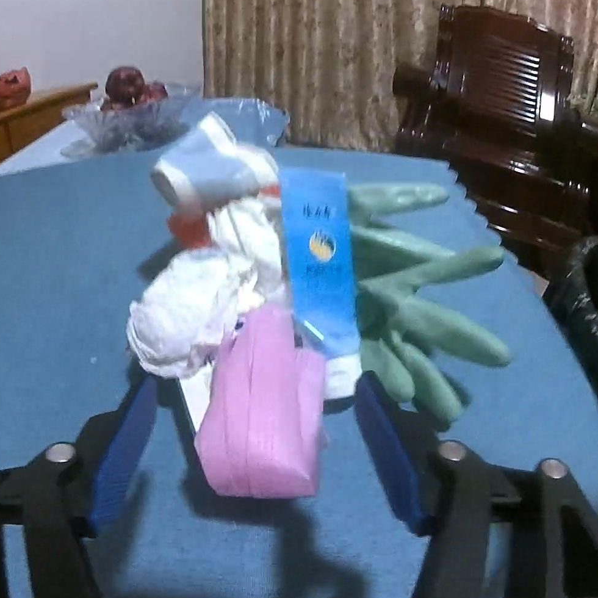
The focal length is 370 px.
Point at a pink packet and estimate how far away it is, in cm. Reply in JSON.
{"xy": [263, 408], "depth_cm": 13.5}
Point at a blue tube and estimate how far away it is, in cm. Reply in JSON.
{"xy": [320, 265], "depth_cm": 21.8}
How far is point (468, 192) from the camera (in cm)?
115.2
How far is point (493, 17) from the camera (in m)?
1.174
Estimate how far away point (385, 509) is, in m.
0.152
